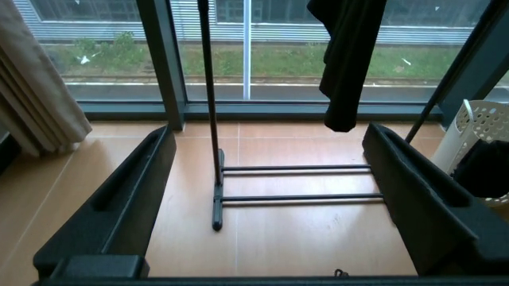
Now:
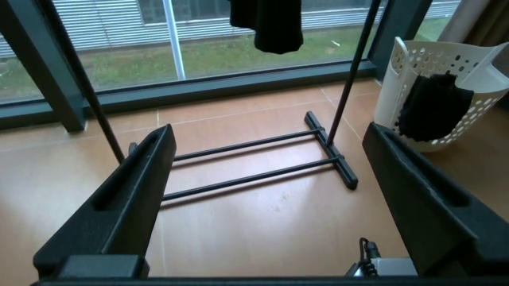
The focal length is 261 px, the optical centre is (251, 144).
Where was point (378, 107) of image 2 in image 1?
[437, 153]
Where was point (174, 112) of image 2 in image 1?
[252, 127]
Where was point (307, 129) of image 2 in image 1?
[364, 162]
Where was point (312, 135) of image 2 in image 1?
[368, 169]
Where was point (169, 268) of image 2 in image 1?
[241, 255]
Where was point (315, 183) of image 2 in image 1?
[364, 212]
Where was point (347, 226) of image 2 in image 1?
[386, 255]
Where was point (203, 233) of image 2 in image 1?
[268, 234]
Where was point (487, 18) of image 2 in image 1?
out of view
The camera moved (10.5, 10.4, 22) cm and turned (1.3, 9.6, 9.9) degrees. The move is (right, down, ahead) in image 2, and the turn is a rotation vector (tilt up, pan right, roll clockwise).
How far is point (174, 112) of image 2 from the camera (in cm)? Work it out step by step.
Match in image 1: (252, 127)
Lens distortion: small
Corrected for the turn = (252, 127) rotated by (-1.3, -9.6, -9.9) degrees = (206, 137)
Disparity in x = 206 - 174 = 32 px
Pixels from centre = 206 - 251 = -45 px
Depth = (focal length × move right - pixels from centre × move ahead) / disparity = (261 × 10.5 - (-45) × 22) / 32 = (2740.5 - (-990)) / 32 = 3730.5 / 32 = 116.6 cm
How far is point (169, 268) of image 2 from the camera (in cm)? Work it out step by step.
Match in image 1: (241, 255)
Lens distortion: small
Corrected for the turn = (241, 255) rotated by (-1.3, -9.6, -9.9) degrees = (217, 268)
Disparity in x = 217 - 169 = 48 px
Pixels from centre = 217 - 251 = -34 px
Depth = (focal length × move right - pixels from centre × move ahead) / disparity = (261 × 10.5 - (-34) × 22) / 48 = (2740.5 - (-748)) / 48 = 3488.5 / 48 = 72.7 cm
